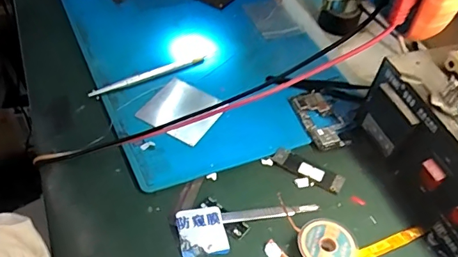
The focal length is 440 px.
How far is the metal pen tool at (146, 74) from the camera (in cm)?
45.0
